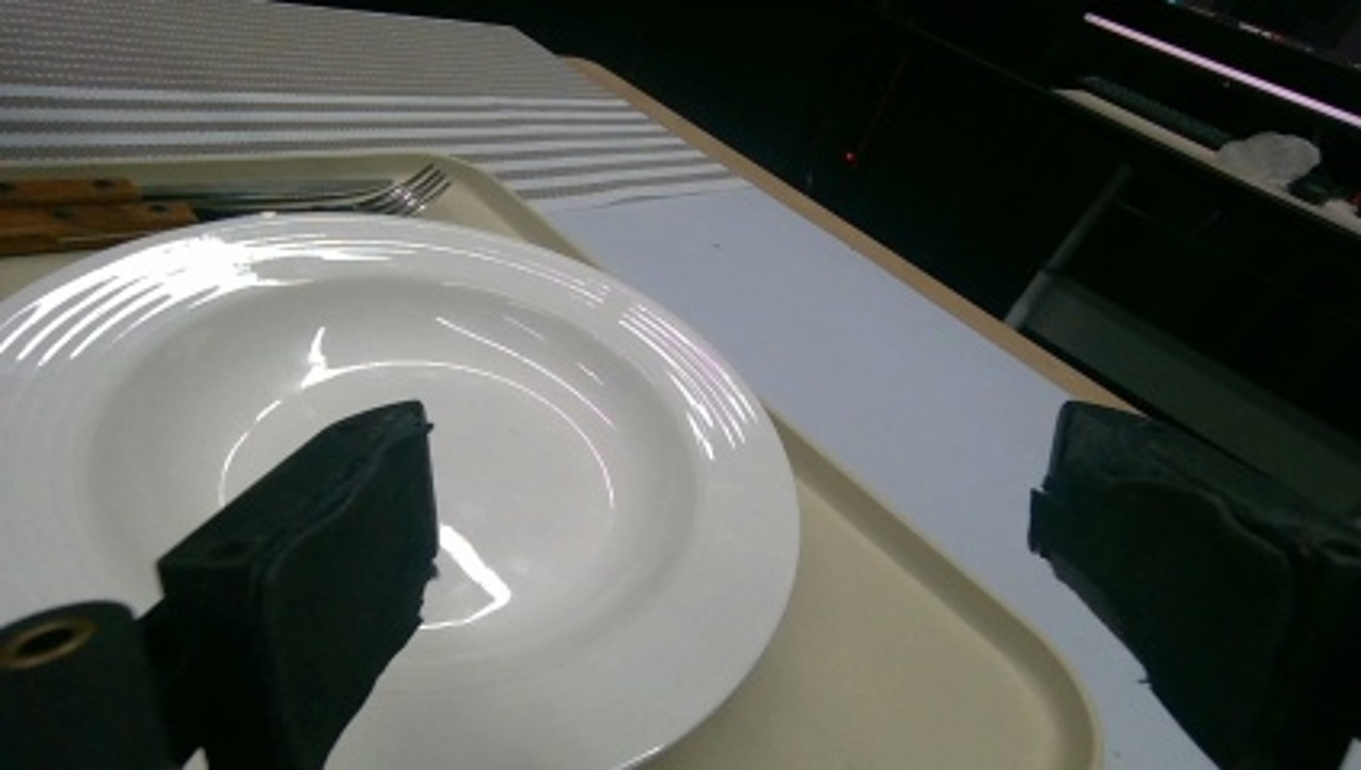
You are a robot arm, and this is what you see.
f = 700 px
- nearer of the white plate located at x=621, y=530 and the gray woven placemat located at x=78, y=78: The white plate.
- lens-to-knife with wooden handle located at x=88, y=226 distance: 0.241 metres.
